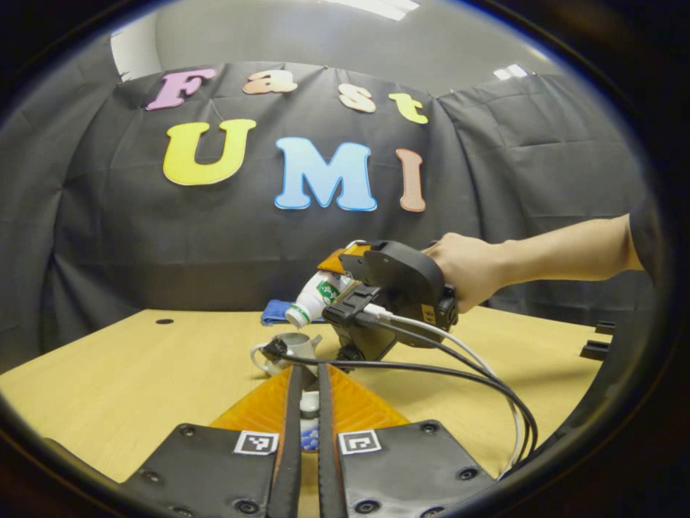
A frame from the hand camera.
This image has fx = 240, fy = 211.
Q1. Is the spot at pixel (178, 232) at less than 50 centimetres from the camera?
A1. no

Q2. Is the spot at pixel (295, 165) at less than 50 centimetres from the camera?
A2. no

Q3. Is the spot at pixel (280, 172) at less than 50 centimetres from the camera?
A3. no

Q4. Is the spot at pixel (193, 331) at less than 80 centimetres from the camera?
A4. yes

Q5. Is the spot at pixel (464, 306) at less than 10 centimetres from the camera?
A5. no

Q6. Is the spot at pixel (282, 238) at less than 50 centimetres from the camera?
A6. no

